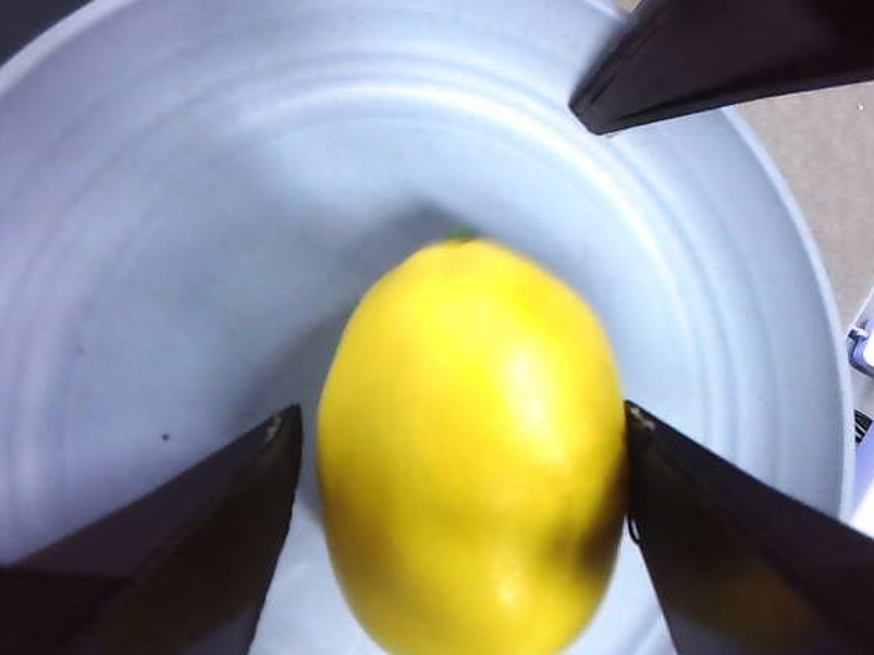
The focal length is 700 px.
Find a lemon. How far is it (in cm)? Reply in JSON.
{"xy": [474, 473], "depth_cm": 10.9}
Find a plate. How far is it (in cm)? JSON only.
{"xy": [196, 169], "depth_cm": 15.7}
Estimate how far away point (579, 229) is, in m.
0.183
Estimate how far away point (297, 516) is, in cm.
16.7
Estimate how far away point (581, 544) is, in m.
0.113
